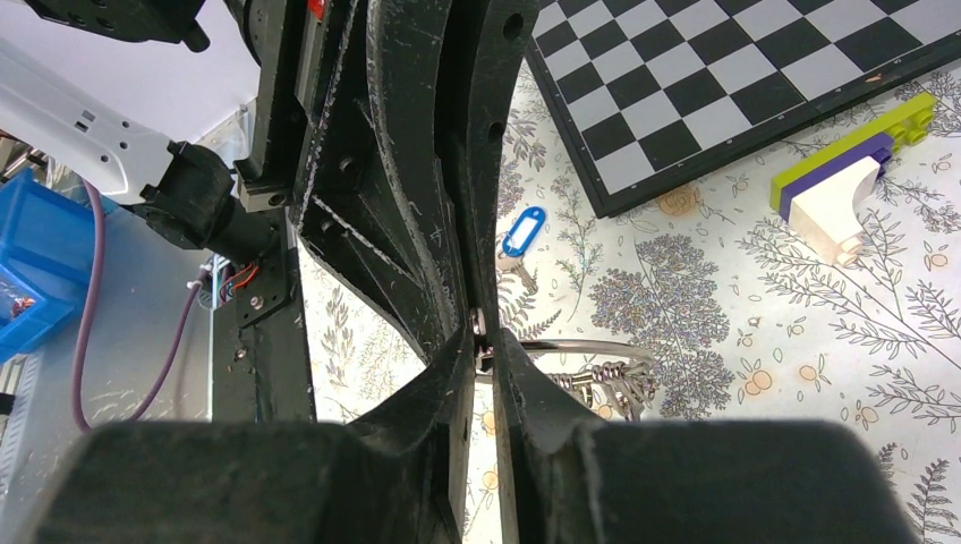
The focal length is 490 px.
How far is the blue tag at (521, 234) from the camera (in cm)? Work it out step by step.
Physical size ≈ 4.8 cm
Edge pixels: (508, 255), (539, 208)
Apparent size = √((539 - 508)² + (255 - 208)²) = 56 px
Depth = focal length × physical size / apparent size = 490 × 4.8 / 56 = 42.0 cm
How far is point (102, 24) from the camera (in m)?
0.204
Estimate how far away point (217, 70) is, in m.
0.698
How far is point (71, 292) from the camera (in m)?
0.675
